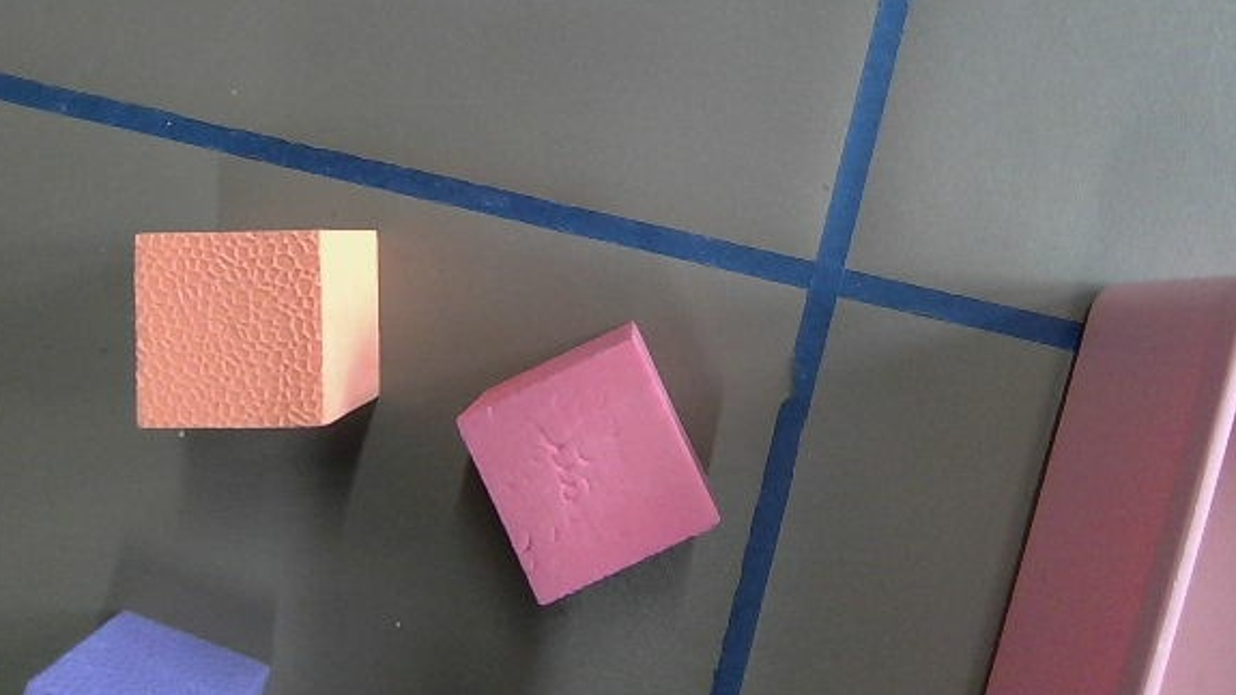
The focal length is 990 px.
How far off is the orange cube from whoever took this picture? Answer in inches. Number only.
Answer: 12.0
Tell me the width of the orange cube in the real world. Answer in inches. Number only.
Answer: 3.2
